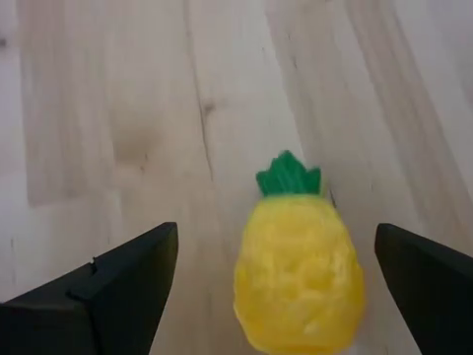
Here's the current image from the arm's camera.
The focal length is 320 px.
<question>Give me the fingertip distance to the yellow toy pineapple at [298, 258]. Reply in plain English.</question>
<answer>The separation between the fingertips and the yellow toy pineapple at [298, 258] measures 1.2 cm.</answer>
